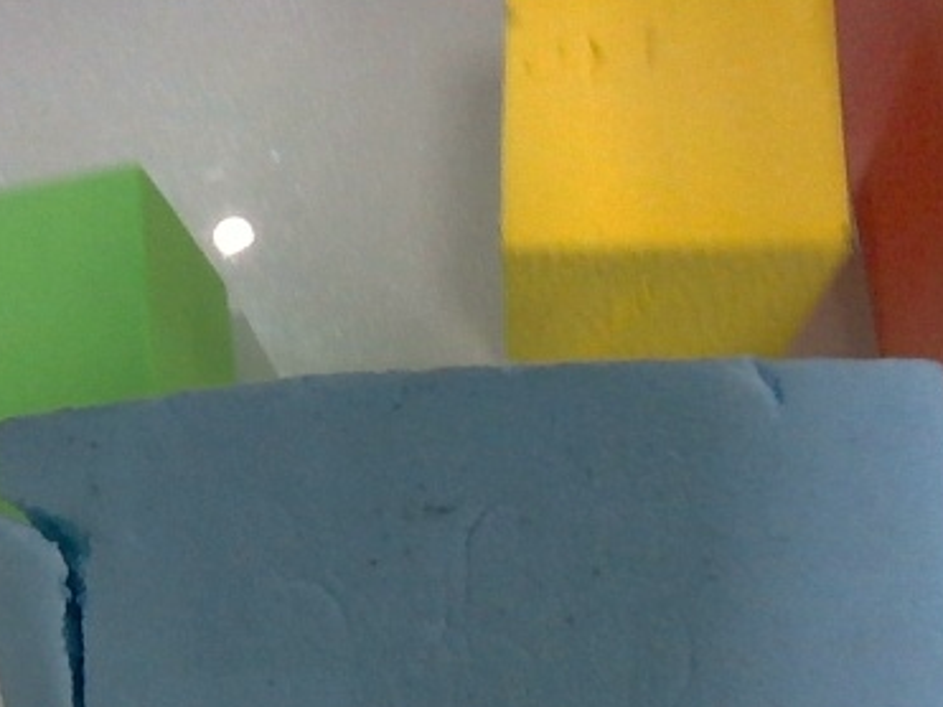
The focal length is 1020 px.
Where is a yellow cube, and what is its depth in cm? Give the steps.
Pixel: (672, 146)
Edge pixels: (503, 162), (841, 147)
Size in the image = sqrt((841 - 503)^2 + (162 - 147)^2) = 338 px
Actual size: about 5.8 cm
Depth = focal length * actual size / size in the image = 1020 * 5.8 / 338 = 17.5 cm
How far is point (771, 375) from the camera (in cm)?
6.0
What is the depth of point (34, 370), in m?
0.192
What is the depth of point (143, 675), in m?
0.064
